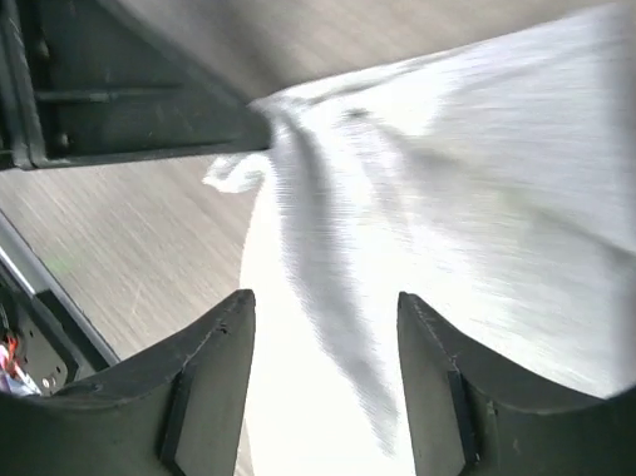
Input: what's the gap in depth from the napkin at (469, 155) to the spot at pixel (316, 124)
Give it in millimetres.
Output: Around 32 mm
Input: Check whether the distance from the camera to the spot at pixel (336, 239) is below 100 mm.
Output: No
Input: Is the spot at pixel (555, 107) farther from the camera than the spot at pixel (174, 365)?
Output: Yes
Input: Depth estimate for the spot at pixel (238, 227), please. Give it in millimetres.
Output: Around 248 mm
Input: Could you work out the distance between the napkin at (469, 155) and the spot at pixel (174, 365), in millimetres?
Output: Around 126 mm
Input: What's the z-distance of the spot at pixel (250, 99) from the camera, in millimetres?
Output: Around 222 mm
